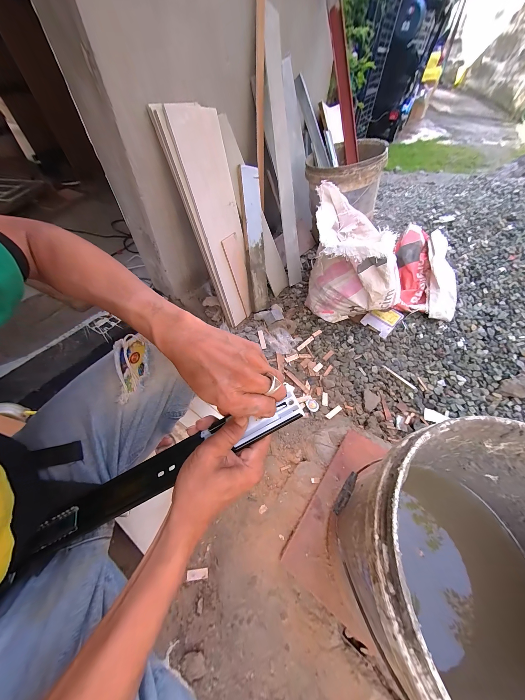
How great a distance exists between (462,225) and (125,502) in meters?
1.510

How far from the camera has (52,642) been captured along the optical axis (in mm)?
222

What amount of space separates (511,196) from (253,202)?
1388 millimetres

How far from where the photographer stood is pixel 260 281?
0.885 m

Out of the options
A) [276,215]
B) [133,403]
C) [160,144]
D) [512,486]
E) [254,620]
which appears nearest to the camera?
[133,403]

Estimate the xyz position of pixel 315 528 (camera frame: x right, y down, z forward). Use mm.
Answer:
(107, 358, 471)

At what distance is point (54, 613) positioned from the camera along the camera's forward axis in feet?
0.779

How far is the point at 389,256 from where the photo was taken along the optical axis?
1.974ft

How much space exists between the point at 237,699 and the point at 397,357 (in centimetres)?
86.6

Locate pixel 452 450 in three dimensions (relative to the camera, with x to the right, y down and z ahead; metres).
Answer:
(0.291, 0.154, 0.360)

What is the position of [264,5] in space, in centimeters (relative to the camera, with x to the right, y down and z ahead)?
(0.6, -88.3, 60.1)

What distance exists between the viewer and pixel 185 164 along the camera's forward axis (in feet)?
2.099

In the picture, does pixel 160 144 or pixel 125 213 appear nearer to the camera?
pixel 160 144

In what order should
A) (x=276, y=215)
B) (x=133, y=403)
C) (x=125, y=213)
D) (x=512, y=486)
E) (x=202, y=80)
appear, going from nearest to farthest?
(x=133, y=403) < (x=512, y=486) < (x=202, y=80) < (x=125, y=213) < (x=276, y=215)

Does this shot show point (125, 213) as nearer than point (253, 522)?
No

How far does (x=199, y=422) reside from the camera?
11.02 inches

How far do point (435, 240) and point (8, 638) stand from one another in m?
1.382

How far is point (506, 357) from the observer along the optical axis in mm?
786

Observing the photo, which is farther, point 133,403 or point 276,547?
point 276,547

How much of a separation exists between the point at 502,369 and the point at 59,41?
139.5cm

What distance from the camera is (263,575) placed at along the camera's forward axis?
451 mm

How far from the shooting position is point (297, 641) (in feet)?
1.337

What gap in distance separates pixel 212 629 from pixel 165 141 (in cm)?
106.6
